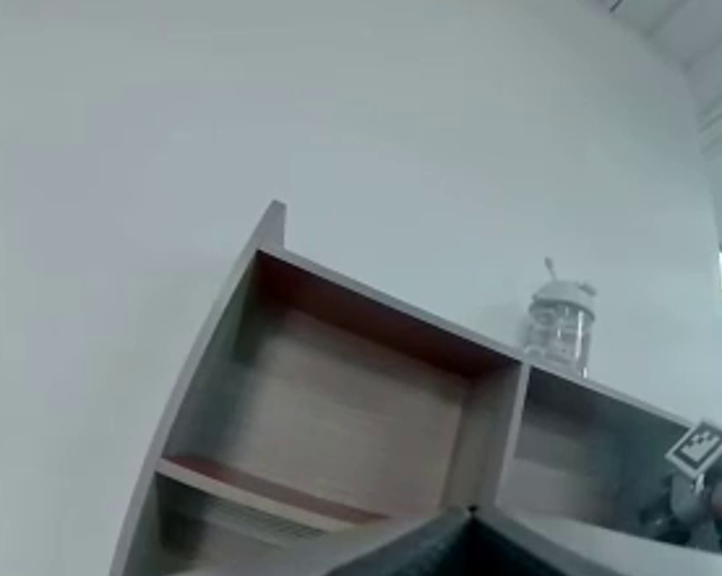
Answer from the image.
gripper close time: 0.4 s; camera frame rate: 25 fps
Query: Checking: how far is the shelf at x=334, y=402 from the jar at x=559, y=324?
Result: roughly 31.0 cm
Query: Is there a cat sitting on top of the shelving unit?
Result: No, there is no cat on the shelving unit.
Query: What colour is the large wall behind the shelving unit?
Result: Pale grey-white
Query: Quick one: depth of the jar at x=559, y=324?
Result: roughly 47.5 cm
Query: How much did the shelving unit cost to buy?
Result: The photo can't show what the shelving unit cost, so I can't tell.
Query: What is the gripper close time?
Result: The gripper close time is 0.4 s.
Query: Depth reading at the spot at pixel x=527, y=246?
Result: roughly 63.3 cm
